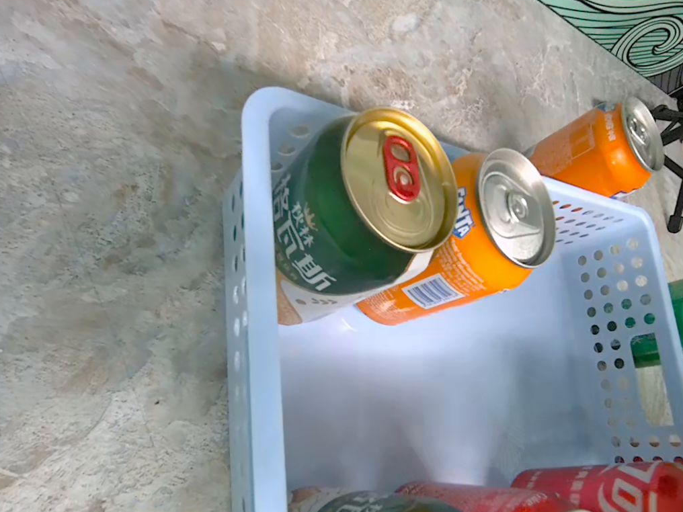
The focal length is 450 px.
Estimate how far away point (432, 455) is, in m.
0.293
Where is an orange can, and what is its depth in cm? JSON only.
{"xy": [605, 152], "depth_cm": 32.0}
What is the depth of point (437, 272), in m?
0.216
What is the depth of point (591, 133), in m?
0.324
